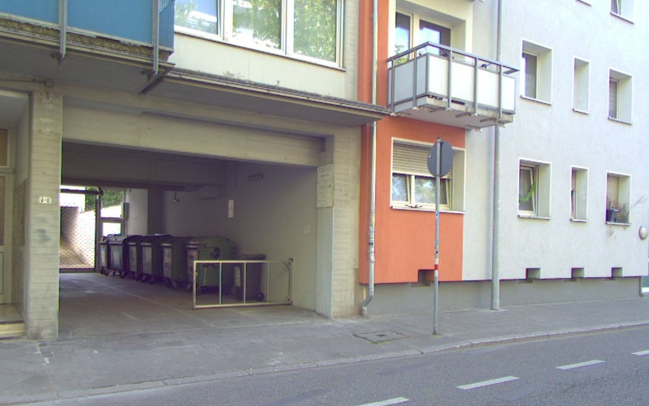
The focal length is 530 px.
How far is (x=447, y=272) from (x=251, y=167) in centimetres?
520

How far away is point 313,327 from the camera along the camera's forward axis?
880 centimetres

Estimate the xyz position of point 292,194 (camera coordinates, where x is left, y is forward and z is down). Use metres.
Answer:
(0.72, 11.61, -0.17)

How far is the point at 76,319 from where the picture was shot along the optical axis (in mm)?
8070

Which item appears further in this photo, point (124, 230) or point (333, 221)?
point (124, 230)

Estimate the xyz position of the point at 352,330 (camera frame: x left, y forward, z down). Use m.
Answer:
(-0.46, 8.83, 2.06)

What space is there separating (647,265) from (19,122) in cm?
1848

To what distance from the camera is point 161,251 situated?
50.0 ft

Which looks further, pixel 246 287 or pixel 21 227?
pixel 246 287

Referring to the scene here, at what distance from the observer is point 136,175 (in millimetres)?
13127

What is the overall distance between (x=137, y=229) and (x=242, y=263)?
9610 mm

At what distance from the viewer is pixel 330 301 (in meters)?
10.0

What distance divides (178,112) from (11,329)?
4.09 metres

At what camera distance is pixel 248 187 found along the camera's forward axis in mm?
13270

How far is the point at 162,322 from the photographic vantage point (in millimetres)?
8288

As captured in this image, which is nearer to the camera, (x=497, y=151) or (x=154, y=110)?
(x=154, y=110)

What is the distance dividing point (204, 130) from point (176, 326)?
331cm

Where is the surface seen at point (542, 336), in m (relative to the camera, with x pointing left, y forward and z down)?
(-3.63, 9.14, 2.17)

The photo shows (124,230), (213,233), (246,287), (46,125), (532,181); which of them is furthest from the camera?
(124,230)

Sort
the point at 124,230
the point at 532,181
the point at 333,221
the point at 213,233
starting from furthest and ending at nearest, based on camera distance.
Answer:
1. the point at 124,230
2. the point at 532,181
3. the point at 213,233
4. the point at 333,221

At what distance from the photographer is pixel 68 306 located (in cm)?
961

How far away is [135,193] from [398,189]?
1194 centimetres

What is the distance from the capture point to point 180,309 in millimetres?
9504
